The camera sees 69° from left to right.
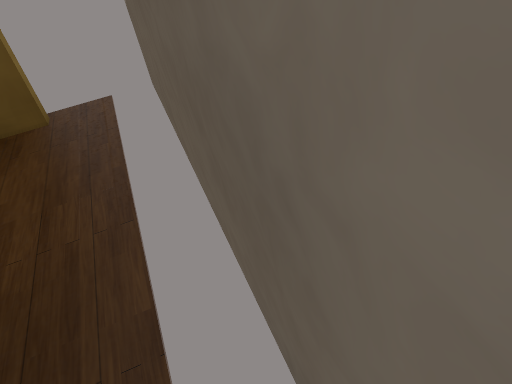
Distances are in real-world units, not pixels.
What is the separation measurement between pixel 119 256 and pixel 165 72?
5.401 ft

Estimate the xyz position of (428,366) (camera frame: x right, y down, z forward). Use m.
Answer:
(0.273, 0.276, 0.589)

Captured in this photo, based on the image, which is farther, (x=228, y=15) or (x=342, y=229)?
(x=228, y=15)

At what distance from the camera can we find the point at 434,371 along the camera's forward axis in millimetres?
576

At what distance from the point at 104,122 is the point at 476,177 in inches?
225.52

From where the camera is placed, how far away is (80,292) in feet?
9.812

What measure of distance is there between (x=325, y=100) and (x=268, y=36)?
22.7cm

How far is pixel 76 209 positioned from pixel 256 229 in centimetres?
291.6

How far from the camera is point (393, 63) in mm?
420

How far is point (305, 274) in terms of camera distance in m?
1.111

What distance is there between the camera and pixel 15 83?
5225 millimetres

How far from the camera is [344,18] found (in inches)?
18.81

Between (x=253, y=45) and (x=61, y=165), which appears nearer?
(x=253, y=45)

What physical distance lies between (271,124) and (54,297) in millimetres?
2841

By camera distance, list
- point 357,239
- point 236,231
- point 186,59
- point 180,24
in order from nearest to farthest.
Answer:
point 357,239
point 180,24
point 186,59
point 236,231

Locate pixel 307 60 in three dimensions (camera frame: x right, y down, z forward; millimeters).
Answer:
(85, -218, 616)

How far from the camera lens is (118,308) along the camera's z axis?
281.2 centimetres

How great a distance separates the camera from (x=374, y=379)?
0.853m

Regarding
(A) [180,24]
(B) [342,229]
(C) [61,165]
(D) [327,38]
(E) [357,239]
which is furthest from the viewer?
(C) [61,165]

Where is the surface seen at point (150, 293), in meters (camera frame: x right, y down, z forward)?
(-0.816, 0.785, 2.877)

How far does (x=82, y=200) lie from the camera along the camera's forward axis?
3.987 meters

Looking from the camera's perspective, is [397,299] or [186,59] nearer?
[397,299]

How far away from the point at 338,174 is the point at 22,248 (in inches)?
147.66
